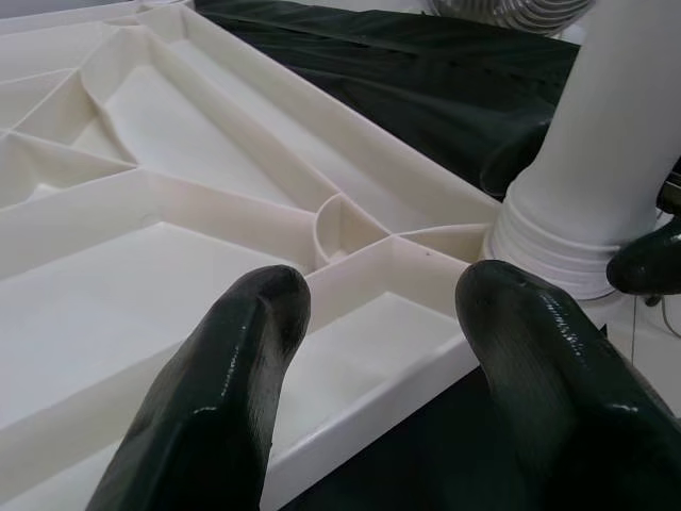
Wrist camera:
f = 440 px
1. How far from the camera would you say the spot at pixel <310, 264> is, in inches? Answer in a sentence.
The spot at pixel <310, 264> is at a depth of 7.1 inches.
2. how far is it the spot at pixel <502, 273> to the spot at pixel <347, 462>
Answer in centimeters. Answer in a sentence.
The direct distance between the spot at pixel <502, 273> and the spot at pixel <347, 462> works out to 8.2 centimeters.
